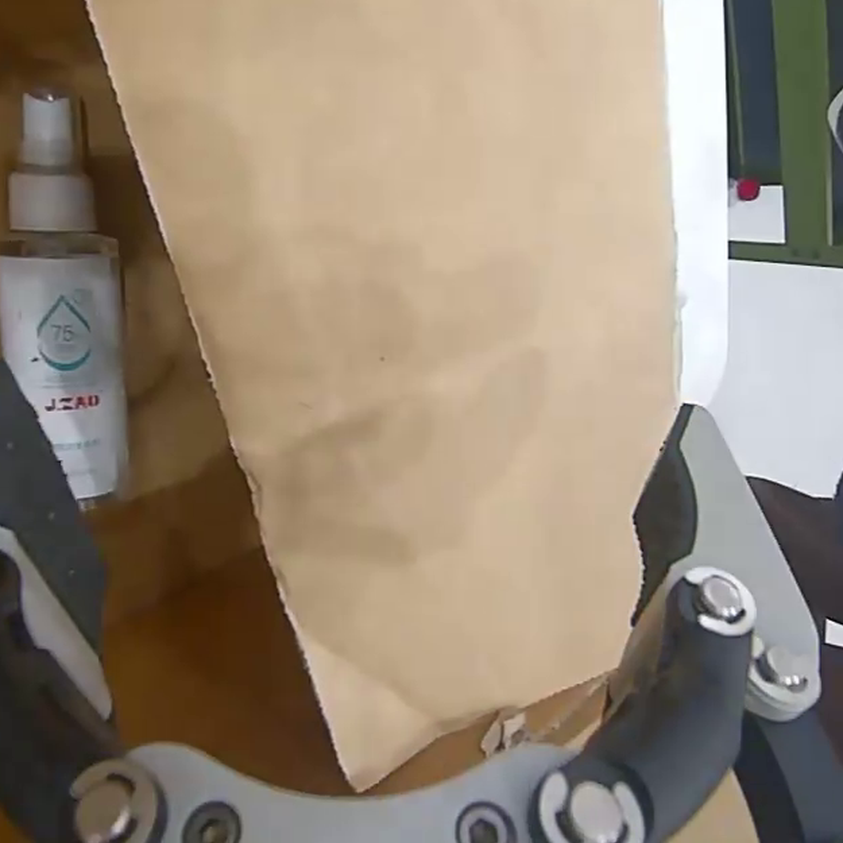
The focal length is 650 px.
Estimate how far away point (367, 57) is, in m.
0.13
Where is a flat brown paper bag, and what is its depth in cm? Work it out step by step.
Location: (406, 267)
Edges: (204, 355), (670, 204)
Size in pixels = sqrt((670 - 204)**2 + (355 - 204)**2) = 490 px
Physical size ~ 12.3 cm
Depth = focal length * physical size / size in pixels = 650 * 12.3 / 490 = 16.3 cm
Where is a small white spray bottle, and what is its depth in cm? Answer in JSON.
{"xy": [58, 298], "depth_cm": 20.8}
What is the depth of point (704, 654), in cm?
7.6
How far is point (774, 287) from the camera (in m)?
1.63
